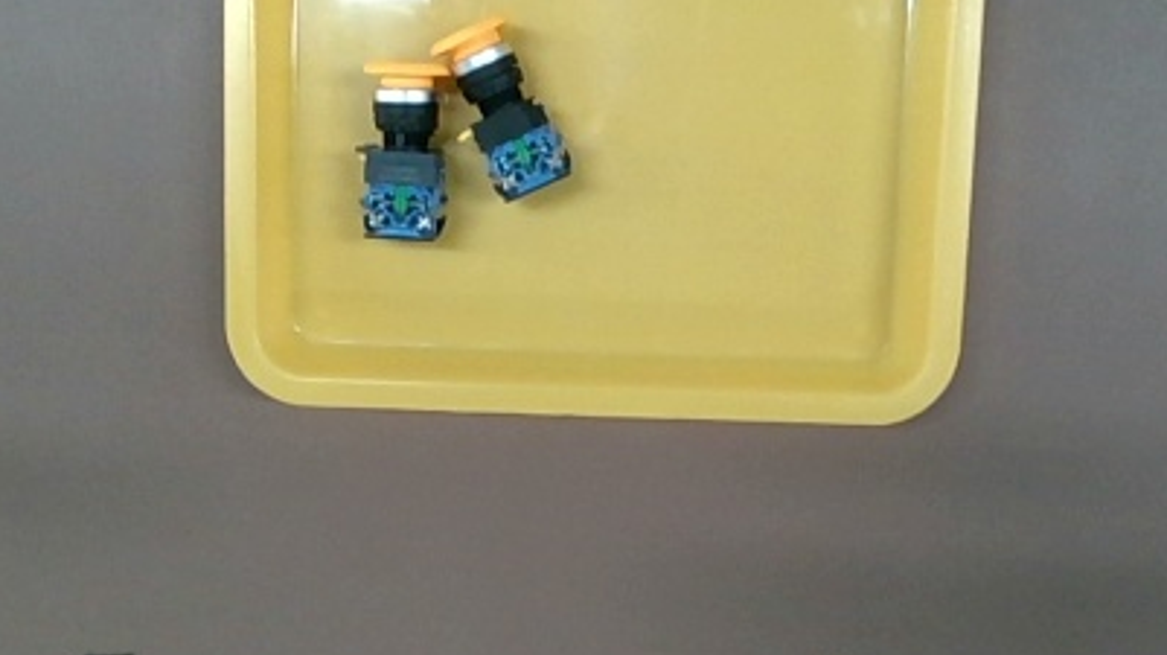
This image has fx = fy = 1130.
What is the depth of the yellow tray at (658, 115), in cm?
50.8
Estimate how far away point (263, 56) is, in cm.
50.9
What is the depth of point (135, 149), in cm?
53.5
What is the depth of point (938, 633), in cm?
54.8
